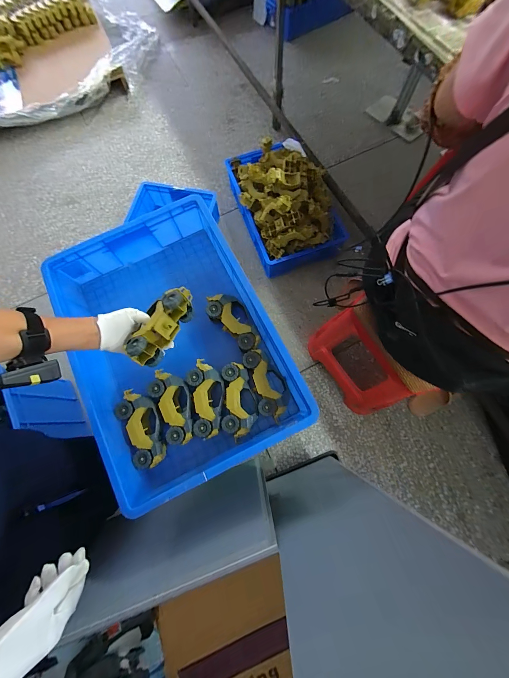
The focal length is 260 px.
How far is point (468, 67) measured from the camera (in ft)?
1.118

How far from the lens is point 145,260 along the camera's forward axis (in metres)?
0.696

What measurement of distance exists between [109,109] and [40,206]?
2.390ft

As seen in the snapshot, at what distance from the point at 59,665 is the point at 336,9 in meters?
2.970

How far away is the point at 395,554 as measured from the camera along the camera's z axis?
34.9 cm

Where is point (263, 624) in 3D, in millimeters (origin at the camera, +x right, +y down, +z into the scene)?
(17, 568, 513)

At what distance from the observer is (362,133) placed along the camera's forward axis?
1.430 metres

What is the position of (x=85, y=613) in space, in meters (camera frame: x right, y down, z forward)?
(-0.279, 0.452, 0.425)

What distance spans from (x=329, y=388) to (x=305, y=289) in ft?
1.466

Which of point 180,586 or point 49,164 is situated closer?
point 180,586

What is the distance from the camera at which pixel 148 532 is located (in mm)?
583

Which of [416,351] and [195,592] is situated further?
[195,592]

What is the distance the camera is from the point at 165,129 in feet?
4.841

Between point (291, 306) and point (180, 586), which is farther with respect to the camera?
point (291, 306)

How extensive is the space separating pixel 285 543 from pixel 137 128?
2001mm

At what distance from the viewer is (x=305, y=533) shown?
0.467 m

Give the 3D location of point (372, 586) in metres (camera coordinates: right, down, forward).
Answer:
(0.150, 0.316, 0.329)

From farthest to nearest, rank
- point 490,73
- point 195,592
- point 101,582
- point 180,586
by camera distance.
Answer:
point 195,592 → point 101,582 → point 180,586 → point 490,73

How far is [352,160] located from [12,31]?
217.0cm

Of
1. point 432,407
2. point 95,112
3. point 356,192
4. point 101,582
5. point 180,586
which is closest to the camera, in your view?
point 180,586

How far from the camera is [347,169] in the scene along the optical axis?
1372 mm

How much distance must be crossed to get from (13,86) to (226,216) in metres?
1.662

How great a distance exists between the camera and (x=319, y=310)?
1143 mm
